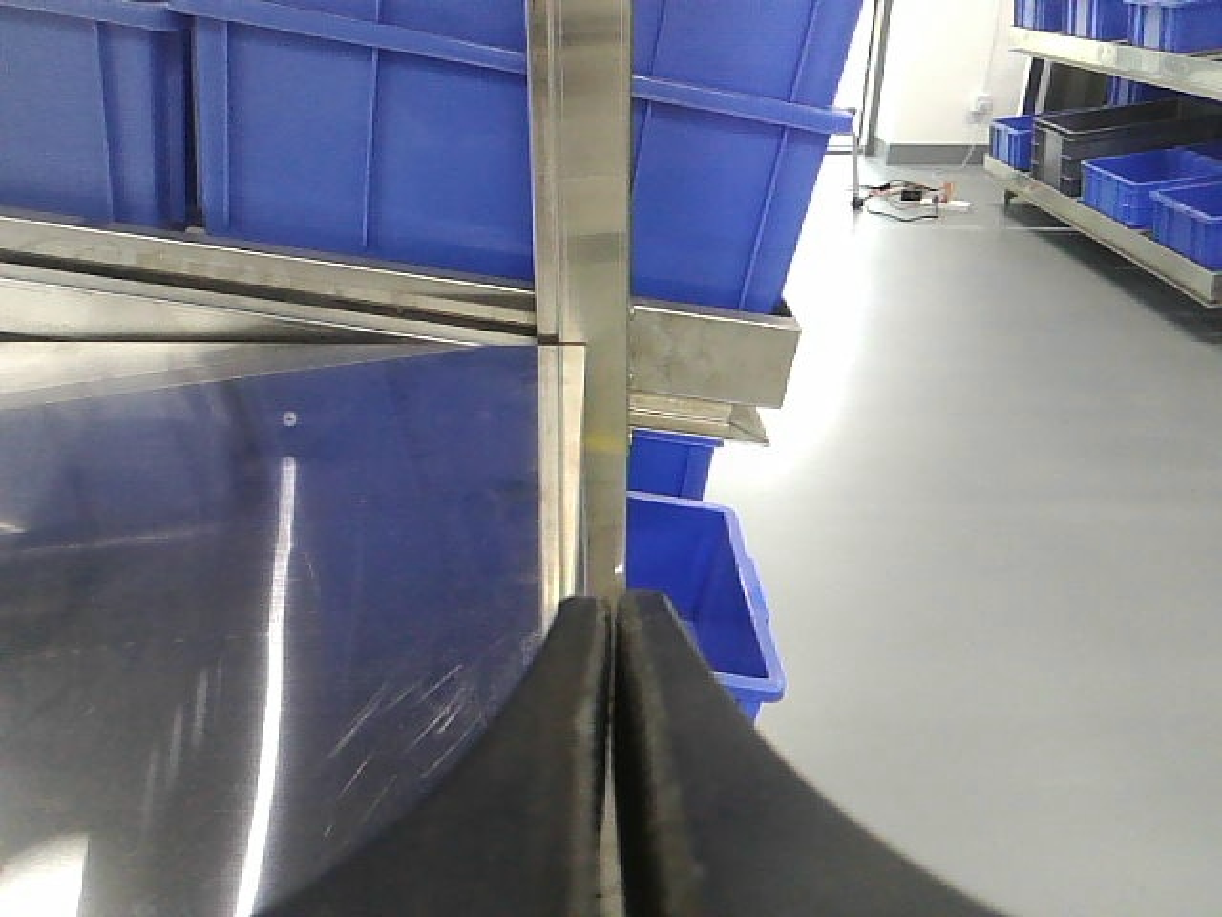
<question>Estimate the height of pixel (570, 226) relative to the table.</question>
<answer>8.2 centimetres</answer>
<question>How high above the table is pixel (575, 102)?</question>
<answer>15.9 centimetres</answer>
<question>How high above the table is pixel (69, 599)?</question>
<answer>0.0 centimetres</answer>
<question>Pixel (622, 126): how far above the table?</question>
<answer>14.6 centimetres</answer>
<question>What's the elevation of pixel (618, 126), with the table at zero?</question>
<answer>14.6 centimetres</answer>
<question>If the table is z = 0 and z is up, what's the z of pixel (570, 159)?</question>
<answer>12.5 centimetres</answer>
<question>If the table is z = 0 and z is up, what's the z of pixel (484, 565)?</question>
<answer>0.0 centimetres</answer>
